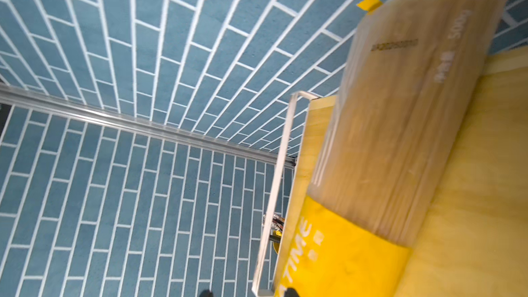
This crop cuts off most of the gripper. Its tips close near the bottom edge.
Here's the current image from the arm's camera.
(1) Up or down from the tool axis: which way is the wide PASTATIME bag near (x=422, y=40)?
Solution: The gripper should go up.
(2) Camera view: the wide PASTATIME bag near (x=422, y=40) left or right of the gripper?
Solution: Should be right.
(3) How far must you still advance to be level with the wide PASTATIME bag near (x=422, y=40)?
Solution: Approximately 0.091 m.
